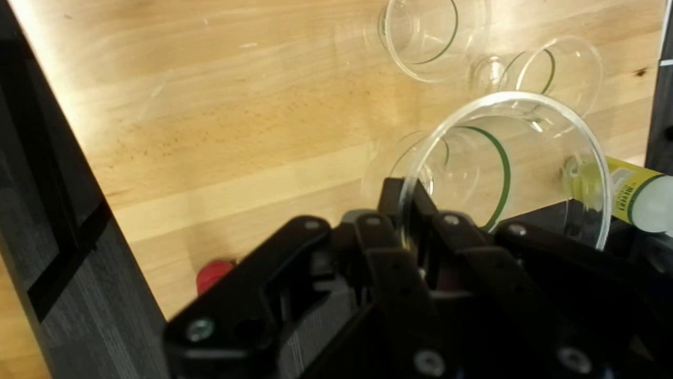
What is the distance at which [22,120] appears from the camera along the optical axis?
30.55 inches

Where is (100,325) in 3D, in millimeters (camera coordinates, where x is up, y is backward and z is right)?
(-493, -1418, -873)

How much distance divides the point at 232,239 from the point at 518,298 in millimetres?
421

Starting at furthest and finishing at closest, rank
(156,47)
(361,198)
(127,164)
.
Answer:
(361,198), (127,164), (156,47)

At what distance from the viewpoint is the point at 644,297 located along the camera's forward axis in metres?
0.091

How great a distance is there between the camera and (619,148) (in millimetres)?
558

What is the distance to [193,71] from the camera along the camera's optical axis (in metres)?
0.391

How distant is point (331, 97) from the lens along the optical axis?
0.433m

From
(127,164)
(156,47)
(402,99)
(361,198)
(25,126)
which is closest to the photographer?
(156,47)

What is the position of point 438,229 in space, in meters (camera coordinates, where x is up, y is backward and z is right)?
(-0.012, -0.123, 0.032)

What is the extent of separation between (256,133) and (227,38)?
0.331ft

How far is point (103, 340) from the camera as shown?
1.441 meters

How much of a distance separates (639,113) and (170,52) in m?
0.611

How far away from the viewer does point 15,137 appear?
114.1 cm

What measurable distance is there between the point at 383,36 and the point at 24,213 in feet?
4.390

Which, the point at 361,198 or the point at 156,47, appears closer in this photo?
the point at 156,47

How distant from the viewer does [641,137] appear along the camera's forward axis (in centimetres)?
56.0

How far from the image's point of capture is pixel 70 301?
1.356m

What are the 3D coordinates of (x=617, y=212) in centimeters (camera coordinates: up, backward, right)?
(-2.7, -47.3, 34.2)

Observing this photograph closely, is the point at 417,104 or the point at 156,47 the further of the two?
the point at 417,104

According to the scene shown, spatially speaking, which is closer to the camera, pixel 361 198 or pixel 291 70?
pixel 291 70

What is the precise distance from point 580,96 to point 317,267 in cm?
53.8

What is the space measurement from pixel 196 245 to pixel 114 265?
1.088 metres
